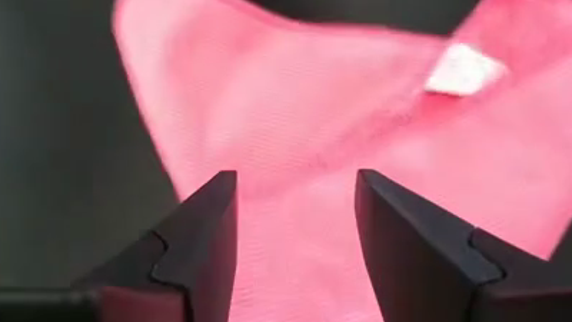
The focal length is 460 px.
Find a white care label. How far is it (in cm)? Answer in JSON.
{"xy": [468, 70], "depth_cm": 19.2}
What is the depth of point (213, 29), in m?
0.232
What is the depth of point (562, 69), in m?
0.183
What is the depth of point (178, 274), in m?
0.061
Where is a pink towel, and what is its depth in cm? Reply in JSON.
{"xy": [479, 113], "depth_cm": 18.2}
